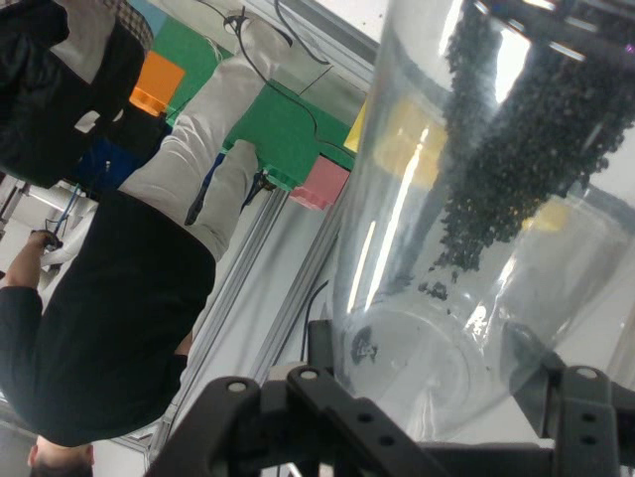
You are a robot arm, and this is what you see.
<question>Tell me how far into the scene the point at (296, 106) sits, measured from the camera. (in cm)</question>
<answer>It's roughly 239.9 centimetres from the lens.</answer>
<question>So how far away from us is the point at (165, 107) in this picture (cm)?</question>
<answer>About 221.7 centimetres from the camera.</answer>
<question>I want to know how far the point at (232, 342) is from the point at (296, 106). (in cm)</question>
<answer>roughly 139.9 centimetres</answer>
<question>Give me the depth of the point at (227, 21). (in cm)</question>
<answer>188.2 centimetres from the camera.</answer>
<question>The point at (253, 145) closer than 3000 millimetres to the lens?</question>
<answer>Yes</answer>
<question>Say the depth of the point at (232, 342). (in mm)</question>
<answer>Looks like 3207 millimetres.</answer>
